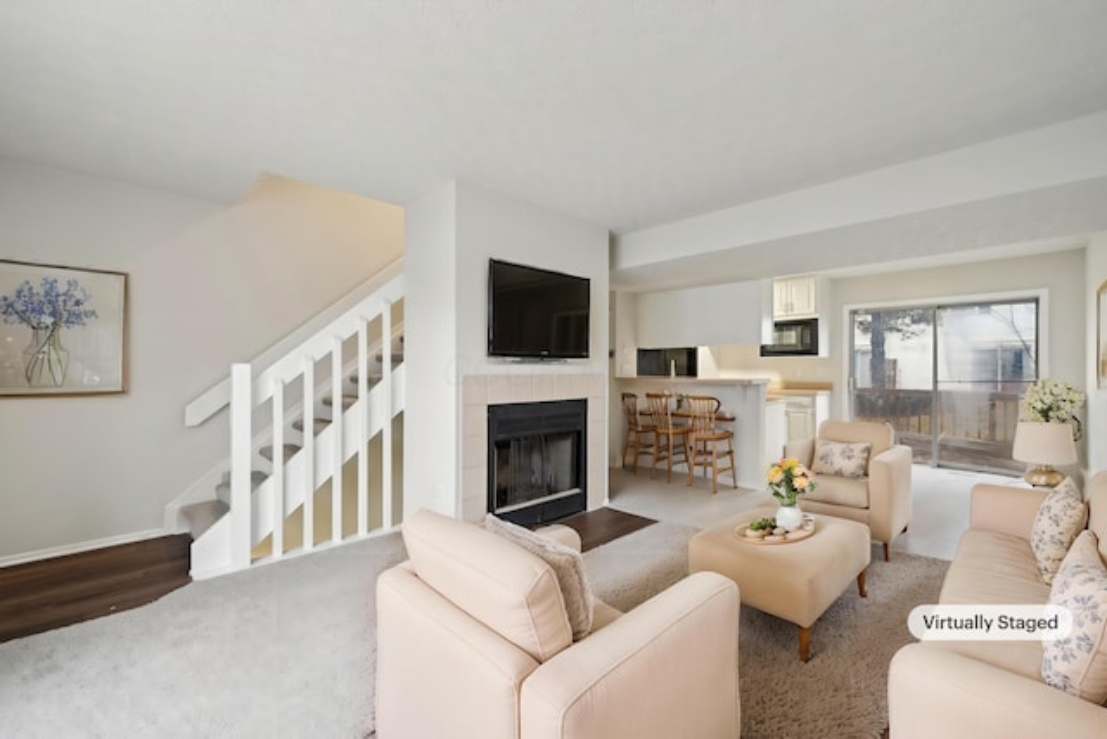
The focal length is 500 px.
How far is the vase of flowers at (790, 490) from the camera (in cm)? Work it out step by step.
Endpoints: (783, 458), (798, 529)
True span ≈ 35.6 cm
Span in pixels = √((798 - 783)² + (529 - 458)²) = 73 px
Depth = focal length × true span / span in pixels = 500 × 35.6 / 73 = 243.8 cm
